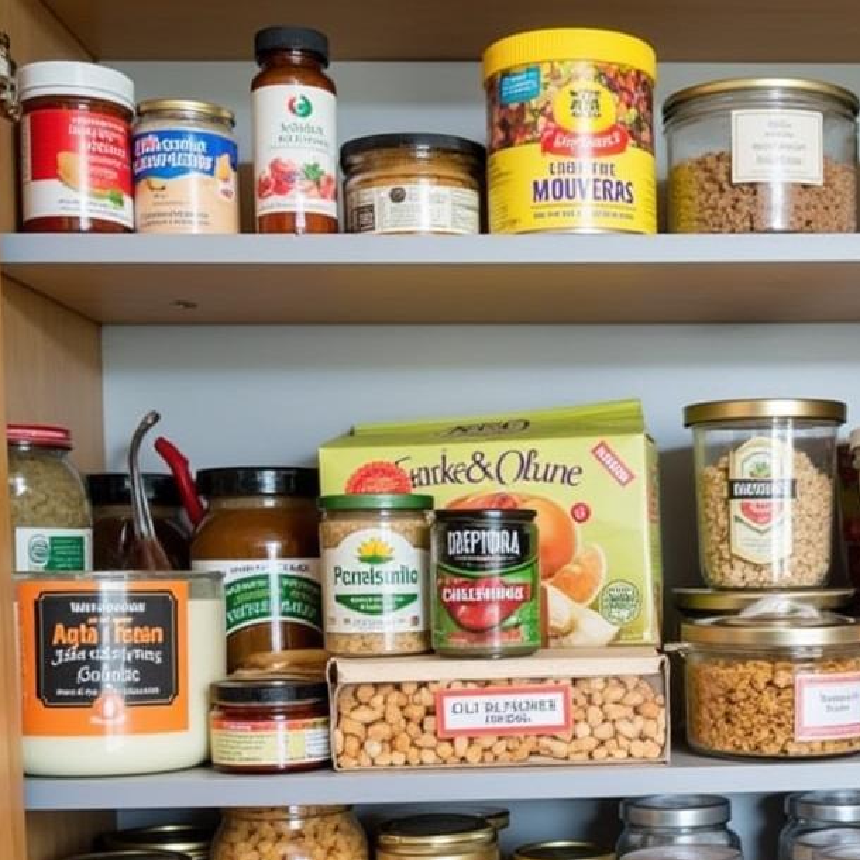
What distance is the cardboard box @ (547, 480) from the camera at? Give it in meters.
around 1.30m
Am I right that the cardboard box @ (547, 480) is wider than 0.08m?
yes
